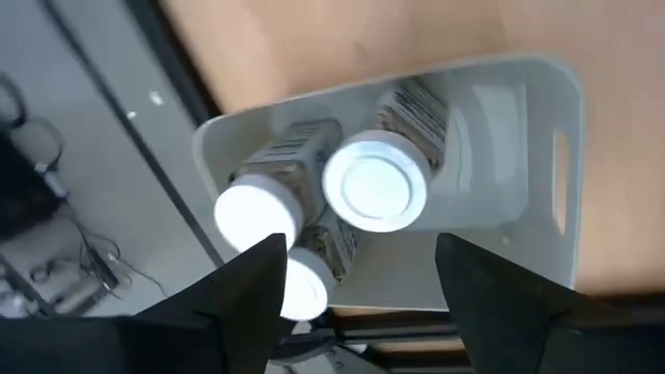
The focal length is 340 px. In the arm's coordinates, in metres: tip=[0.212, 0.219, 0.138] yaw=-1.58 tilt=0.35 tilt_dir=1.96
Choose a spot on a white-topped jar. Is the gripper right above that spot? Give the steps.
White-topped jar: at (384, 165)
Going straight down, the gripper lands at: (389, 193)
Offset right in the picture ≈ -0.003 m
Offset up in the picture ≈ 0.012 m
Picture right, in the arm's axes = (cos(yaw), sin(yaw)) = (cos(-1.58), sin(-1.58)) = (-0.009, -1.000)
Picture up, in the arm's axes = (-sin(yaw), cos(yaw)) = (1.000, -0.009)
Move = offset right × picture right + offset up × picture up = -0.003 × (-0.009, -1.000) + 0.012 × (1.000, -0.009) = (0.012, 0.003) m
Target = tip + move = (0.212, 0.219) + (0.012, 0.003) = (0.224, 0.222) m
Distance to move = √(0.012² + 0.003²) = 0.012 m
Lined up (within 0.02 m)? 0.012 < 0.02, so yes
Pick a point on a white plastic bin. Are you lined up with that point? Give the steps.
White plastic bin: at (513, 98)
Going straight down, the gripper lands at: (389, 193)
Offset right in the picture ≈ 0.056 m
Offset up in the picture ≈ 0.024 m
Picture right, in the arm's axes = (cos(yaw), sin(yaw)) = (cos(-1.58), sin(-1.58)) = (-0.009, -1.000)
Picture up, in the arm's axes = (-sin(yaw), cos(yaw)) = (1.000, -0.009)
Move = offset right × picture right + offset up × picture up = 0.056 × (-0.009, -1.000) + 0.024 × (1.000, -0.009) = (0.023, -0.056) m
Target = tip + move = (0.212, 0.219) + (0.023, -0.056) = (0.235, 0.163) m
Distance to move = √(0.023² + (-0.056)²) = 0.061 m
Lined up (within 0.02 m)? 0.061 ≥ 0.02, so no
